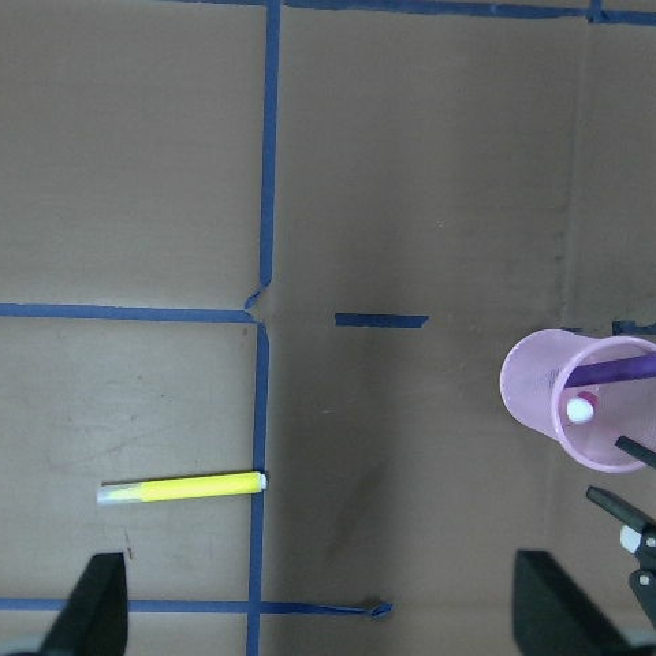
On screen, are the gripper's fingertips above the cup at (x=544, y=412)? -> No.
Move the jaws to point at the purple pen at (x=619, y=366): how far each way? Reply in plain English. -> Just 8.4 inches to the right and 0.3 inches up.
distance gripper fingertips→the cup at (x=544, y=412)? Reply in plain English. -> Around 12.1 inches, I'd say.
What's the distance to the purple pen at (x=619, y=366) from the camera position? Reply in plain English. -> Its depth is about 16.3 inches.
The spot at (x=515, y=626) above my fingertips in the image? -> No.
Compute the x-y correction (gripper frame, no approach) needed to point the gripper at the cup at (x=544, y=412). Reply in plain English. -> The alignment correction needed for the cup at (x=544, y=412) in gripper coordinates is 6.6 inches to the right and 0.9 inches down.
